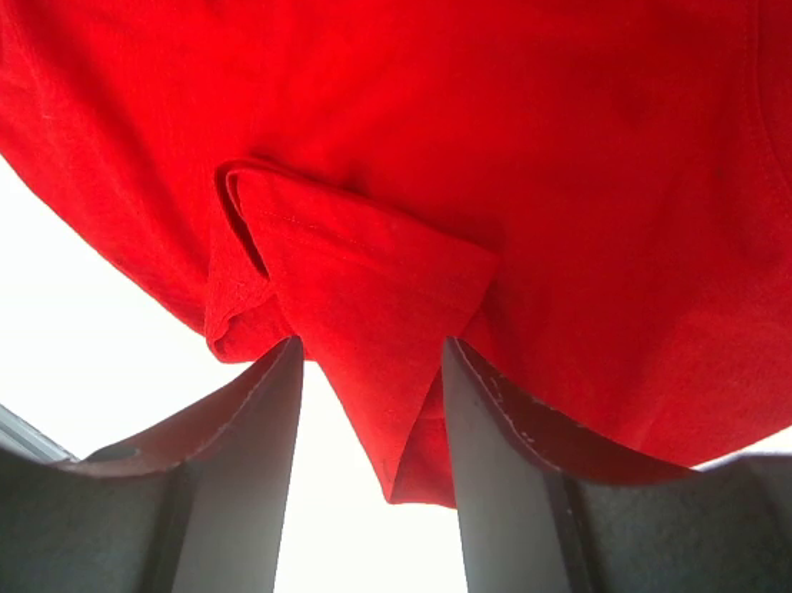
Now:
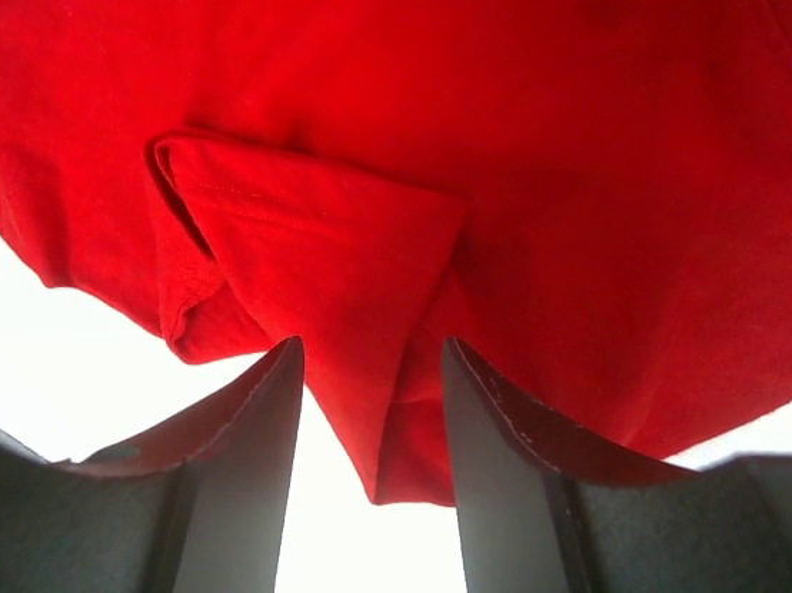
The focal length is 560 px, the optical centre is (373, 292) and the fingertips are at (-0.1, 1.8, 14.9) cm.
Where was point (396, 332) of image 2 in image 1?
[429, 359]
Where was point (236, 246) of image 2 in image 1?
[290, 269]
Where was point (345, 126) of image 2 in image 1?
[397, 176]
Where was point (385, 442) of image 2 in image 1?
[406, 450]
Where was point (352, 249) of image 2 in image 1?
[395, 283]
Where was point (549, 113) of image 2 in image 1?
[578, 191]
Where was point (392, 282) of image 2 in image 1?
[429, 316]
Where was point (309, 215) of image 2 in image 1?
[359, 249]
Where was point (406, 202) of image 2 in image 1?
[446, 248]
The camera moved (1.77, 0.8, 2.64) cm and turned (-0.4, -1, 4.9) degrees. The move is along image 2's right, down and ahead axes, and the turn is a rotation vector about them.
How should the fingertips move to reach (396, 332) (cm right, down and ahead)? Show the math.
In image 1: (429, 359)
Lens distortion: small
Without the rotation = (429, 359) rotated by (0.4, 1, -4.9) degrees = (444, 350)
Shift in x = 444 - 396 = 48 px
Pixels from centre = 444 - 373 = 71 px
Depth = (focal length * move right - pixels from centre * move ahead) / shift = (560 * 1.77 - 71 * 2.64) / 48 = (991.2 - 187.44) / 48 = 803.76 / 48 = 16.7 cm
Right of the camera = (x - centre x) * depth / focal length = (396 - 373) * 16.7 / 560 = 0.7 cm
Down from the camera = (y - centre y) * depth / focal length = (332 - 292) * 16.7 / 560 = 1.2 cm
Offset = (right, down, depth) - fingertips = (0.7, 1.2, 16.7) - (-0.1, 1.8, 14.9) = (0.8, -0.6, 1.8) cm
If I closed now, would that point be between the fingertips? no
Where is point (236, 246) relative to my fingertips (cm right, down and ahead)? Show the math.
In image 1: (290, 269)
Lens distortion: small
Without the rotation = (290, 269) rotated by (0.4, 1, -4.9) degrees = (298, 272)
Shift in x = 298 - 236 = 62 px
Pixels from centre = 298 - 373 = -75 px
Depth = (focal length * move right - pixels from centre * move ahead) / shift = (560 * 1.77 - (-75) * 2.64) / 62 = (991.2 - (-198)) / 62 = 1189.2 / 62 = 19.2 cm
Right of the camera = (x - centre x) * depth / focal length = (236 - 373) * 19.2 / 560 = -4.7 cm
Down from the camera = (y - centre y) * depth / focal length = (246 - 292) * 19.2 / 560 = -1.6 cm
Offset = (right, down, depth) - fingertips = (-4.7, -1.6, 19.2) - (-0.1, 1.8, 14.9) = (-4.6, -3.4, 4.3) cm
If I closed now, would that point be between the fingertips? no
